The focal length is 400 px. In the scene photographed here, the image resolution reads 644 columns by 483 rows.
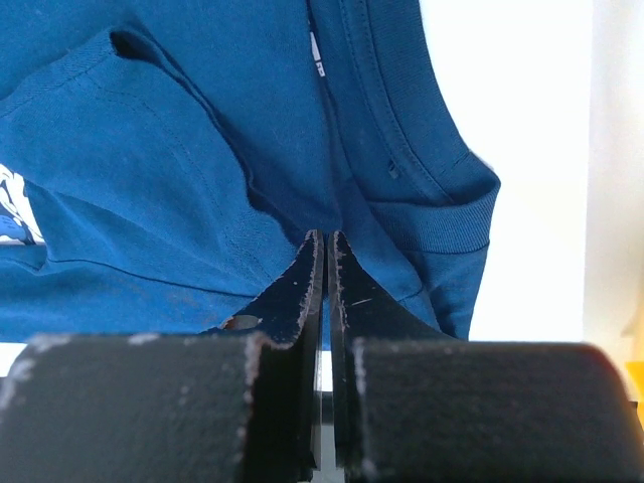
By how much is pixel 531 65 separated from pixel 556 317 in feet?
0.362

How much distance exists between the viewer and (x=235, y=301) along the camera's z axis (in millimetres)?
216

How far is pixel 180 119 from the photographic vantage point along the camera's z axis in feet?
0.553

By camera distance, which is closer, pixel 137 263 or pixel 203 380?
pixel 203 380

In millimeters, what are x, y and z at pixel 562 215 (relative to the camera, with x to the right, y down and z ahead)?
(98, -12, 161)

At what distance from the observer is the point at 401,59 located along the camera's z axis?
0.485 feet

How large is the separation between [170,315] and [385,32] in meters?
0.184

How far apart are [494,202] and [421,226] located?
3.2 cm

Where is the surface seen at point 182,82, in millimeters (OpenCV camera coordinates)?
(-60, -67, 162)

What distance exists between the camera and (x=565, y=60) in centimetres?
13.7

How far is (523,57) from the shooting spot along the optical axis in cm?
13.9

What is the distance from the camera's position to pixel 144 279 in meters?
0.228

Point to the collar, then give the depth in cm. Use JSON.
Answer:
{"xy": [403, 131], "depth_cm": 15.7}

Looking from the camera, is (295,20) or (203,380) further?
(295,20)

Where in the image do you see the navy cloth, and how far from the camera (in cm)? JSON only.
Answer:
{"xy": [201, 151], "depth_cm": 17.3}

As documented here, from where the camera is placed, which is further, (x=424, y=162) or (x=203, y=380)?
(x=424, y=162)

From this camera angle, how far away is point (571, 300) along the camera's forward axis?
17.5 cm

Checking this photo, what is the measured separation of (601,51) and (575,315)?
110 millimetres

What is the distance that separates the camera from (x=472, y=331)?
19.1 centimetres
